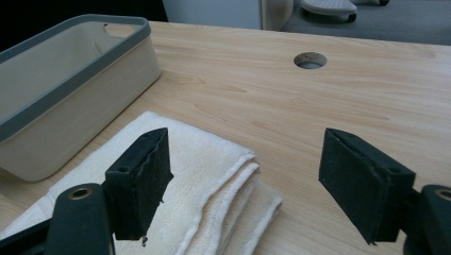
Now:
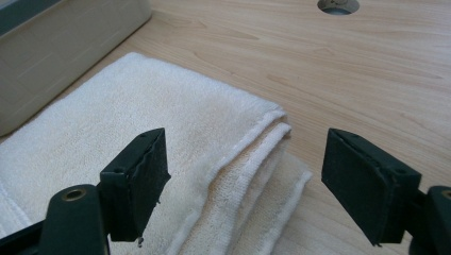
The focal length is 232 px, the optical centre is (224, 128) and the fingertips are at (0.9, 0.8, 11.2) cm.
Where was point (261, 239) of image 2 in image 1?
[242, 248]
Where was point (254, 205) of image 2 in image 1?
[236, 222]
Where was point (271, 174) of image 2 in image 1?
[247, 200]
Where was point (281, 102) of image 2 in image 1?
[262, 143]
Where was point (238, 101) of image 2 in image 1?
[222, 148]
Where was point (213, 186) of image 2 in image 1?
[206, 208]
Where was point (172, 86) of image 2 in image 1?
[177, 138]
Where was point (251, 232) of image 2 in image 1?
[235, 243]
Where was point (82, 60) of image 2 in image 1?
[107, 114]
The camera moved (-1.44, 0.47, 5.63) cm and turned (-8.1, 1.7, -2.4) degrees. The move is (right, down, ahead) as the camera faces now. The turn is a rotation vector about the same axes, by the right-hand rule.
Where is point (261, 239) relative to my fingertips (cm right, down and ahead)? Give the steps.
Match in image 1: (242, 248)
Lens distortion: small
Corrected for the turn = (242, 248) rotated by (8.1, -1.7, 2.4) degrees = (230, 209)
Disparity in x = 230 - 261 = -31 px
Pixels from centre = 230 - 224 = 6 px
Depth = (focal length · move right - pixels from centre · move ahead) / disparity = (232 · (-1.44) - 6 · 5.63) / (-31) = (-334.08 - 33.78) / (-31) = -367.86 / (-31) = 11.9 cm
Right of the camera = (x - centre x) · depth / focal length = (261 - 224) · 11.9 / 232 = 1.9 cm
Down from the camera = (y - centre y) · depth / focal length = (239 - 128) · 11.9 / 232 = 5.7 cm
Offset = (right, down, depth) - fingertips = (1.9, 5.7, 11.9) - (0.9, 0.8, 11.2) = (1.0, 4.9, 0.7) cm
Would the fingertips close on that exact spot? no
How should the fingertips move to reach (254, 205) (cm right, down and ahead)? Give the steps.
Match in image 1: (236, 222)
Lens distortion: small
Corrected for the turn = (236, 222) rotated by (8.1, -1.7, 2.4) degrees = (226, 186)
Disparity in x = 226 - 254 = -28 px
Pixels from centre = 226 - 224 = 2 px
Depth = (focal length · move right - pixels from centre · move ahead) / disparity = (232 · (-1.44) - 2 · 5.63) / (-28) = (-334.08 - 11.26) / (-28) = -345.34 / (-28) = 12.3 cm
Right of the camera = (x - centre x) · depth / focal length = (254 - 224) · 12.3 / 232 = 1.6 cm
Down from the camera = (y - centre y) · depth / focal length = (205 - 128) · 12.3 / 232 = 4.1 cm
Offset = (right, down, depth) - fingertips = (1.6, 4.1, 12.3) - (0.9, 0.8, 11.2) = (0.7, 3.3, 1.1) cm
Would the fingertips close on that exact spot? no
